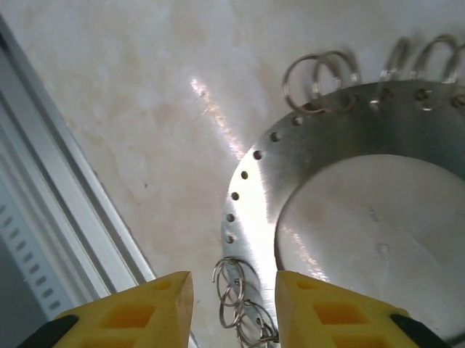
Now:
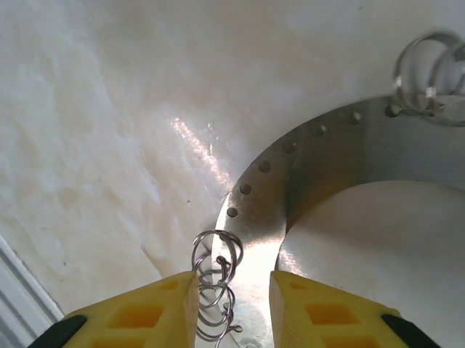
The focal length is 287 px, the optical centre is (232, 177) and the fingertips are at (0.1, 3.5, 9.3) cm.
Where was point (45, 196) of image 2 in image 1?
[139, 112]
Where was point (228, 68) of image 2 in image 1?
out of view
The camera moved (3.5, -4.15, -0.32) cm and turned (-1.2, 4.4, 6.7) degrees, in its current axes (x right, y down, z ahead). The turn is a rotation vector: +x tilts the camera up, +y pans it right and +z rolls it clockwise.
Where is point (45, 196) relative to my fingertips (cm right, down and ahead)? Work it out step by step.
In image 1: (139, 112)
Lens distortion: small
Without the rotation = (139, 112) rotated by (1.2, -4.4, -6.7) degrees = (106, 117)
Shift in y = 117 - 196 = -79 px
Pixels from centre = 117 - 177 = -60 px
Depth = (focal length · move down - pixels from centre · move ahead) / shift = (287 · (-4.15) - (-60) · (-0.32)) / (-79) = (-1191.05 - 19.2) / (-79) = -1210.25 / (-79) = 15.3 cm
Right of the camera = (x - centre x) · depth / focal length = (45 - 232) · 15.3 / 287 = -10.0 cm
Down from the camera = (y - centre y) · depth / focal length = (196 - 177) · 15.3 / 287 = 1.0 cm
Offset = (right, down, depth) - fingertips = (-10.0, 1.0, 15.3) - (0.1, 3.5, 9.3) = (-10.1, -2.5, 6.0) cm
Would closing now pinch that exact spot? no
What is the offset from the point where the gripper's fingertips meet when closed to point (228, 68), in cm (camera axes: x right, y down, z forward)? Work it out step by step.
In image 1: out of view, so can't triangulate
Estimated depth ≈ 10.5 cm
Right of the camera = (x - centre x) · depth / focal length = (228 - 232) · 10.5 / 287 = -0.1 cm
Down from the camera = (y - centre y) · depth / focal length = (68 - 177) · 10.5 / 287 = -4.0 cm
Offset = (right, down, depth) - fingertips = (-0.1, -4.0, 10.5) - (0.1, 3.5, 9.3) = (-0.2, -7.5, 1.2) cm
Would closing now pinch that exact spot? no
